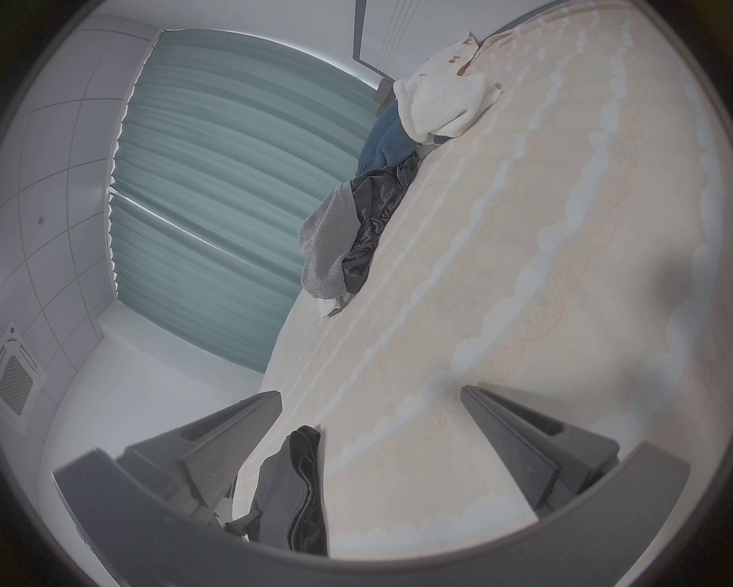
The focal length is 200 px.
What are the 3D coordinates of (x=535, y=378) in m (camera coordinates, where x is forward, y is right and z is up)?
(0.066, 0.075, -0.037)

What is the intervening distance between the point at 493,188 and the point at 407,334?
0.467ft

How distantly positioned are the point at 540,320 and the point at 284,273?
1847mm

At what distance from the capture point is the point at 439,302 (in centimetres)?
14.5

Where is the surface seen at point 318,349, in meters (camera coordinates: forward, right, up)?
(0.369, -0.090, -0.106)

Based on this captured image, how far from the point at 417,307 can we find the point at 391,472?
128 millimetres

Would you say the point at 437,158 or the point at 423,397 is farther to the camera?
the point at 437,158

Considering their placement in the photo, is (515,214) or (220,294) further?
(220,294)

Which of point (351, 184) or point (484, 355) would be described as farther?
point (351, 184)

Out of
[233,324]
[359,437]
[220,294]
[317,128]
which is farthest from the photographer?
[233,324]

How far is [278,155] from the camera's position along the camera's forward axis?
1.19 metres

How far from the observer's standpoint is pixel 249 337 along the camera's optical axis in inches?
83.34

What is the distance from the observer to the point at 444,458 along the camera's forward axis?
0.08 metres

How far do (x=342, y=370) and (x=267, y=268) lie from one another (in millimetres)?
1707

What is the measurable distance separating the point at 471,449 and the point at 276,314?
7.017ft

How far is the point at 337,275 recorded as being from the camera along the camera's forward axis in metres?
0.30

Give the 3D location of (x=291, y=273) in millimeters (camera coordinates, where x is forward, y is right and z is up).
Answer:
(1727, -671, 184)

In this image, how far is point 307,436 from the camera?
0.673ft

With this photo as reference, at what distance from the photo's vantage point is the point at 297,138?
114.4 centimetres

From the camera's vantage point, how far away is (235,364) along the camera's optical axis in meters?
2.35

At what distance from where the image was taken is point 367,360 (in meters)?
0.20

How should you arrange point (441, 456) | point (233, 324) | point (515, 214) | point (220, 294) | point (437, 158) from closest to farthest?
point (441, 456)
point (515, 214)
point (437, 158)
point (220, 294)
point (233, 324)

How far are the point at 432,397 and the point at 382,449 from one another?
0.194ft
